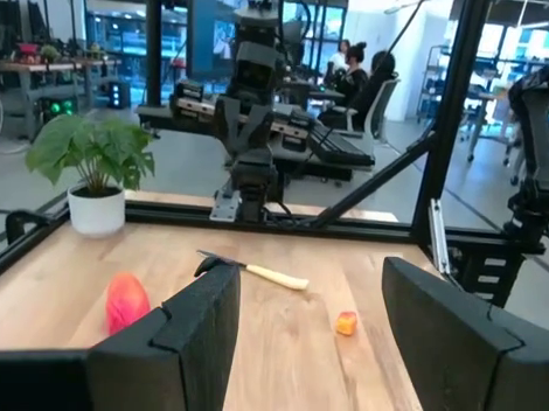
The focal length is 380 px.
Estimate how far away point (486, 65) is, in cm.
477.5
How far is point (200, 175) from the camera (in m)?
3.39
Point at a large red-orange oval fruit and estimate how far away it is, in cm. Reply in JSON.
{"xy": [127, 304], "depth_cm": 44.4}
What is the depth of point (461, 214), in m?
3.12
